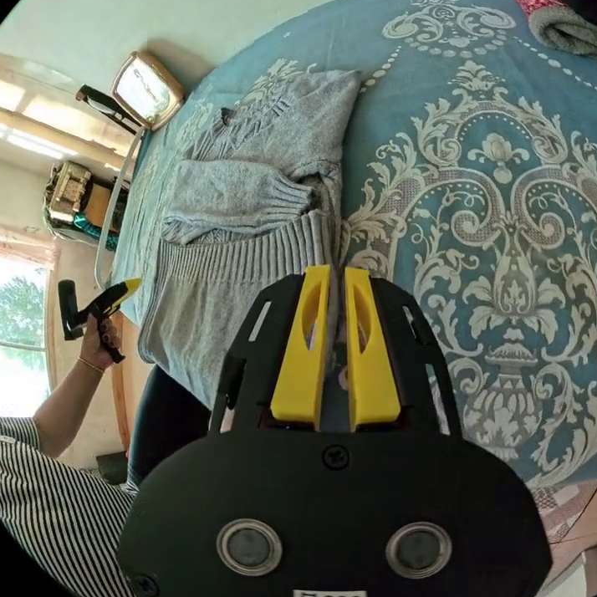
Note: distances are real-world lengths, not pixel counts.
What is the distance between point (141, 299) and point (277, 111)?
2.075 feet

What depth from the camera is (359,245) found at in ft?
0.788

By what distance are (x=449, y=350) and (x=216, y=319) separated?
302 millimetres

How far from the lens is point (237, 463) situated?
48 millimetres

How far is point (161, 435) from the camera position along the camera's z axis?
39.9cm

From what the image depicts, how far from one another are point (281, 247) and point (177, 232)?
338mm

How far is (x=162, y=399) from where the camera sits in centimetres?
43.5

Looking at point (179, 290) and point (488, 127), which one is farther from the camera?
point (179, 290)

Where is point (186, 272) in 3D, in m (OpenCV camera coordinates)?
(-0.215, -0.045, 0.426)

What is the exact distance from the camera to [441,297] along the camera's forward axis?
0.183 meters

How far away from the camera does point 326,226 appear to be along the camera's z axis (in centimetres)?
23.9

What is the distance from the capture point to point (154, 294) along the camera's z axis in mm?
508

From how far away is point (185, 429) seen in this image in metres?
0.424

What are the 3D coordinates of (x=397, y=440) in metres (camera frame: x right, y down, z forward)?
(0.023, 0.035, 0.048)

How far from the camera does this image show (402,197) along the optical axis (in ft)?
0.695

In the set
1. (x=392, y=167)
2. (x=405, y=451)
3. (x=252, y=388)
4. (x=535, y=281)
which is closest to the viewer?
(x=405, y=451)

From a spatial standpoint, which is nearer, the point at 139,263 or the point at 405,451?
the point at 405,451

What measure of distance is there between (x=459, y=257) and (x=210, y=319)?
335 mm

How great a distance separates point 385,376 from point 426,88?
341 millimetres

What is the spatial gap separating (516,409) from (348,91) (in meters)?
0.425

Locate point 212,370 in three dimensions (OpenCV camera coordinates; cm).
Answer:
(-12.1, 10.0, 31.2)

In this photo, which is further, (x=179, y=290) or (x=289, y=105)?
(x=179, y=290)

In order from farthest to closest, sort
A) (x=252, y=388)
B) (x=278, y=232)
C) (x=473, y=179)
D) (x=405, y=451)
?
(x=278, y=232), (x=473, y=179), (x=252, y=388), (x=405, y=451)
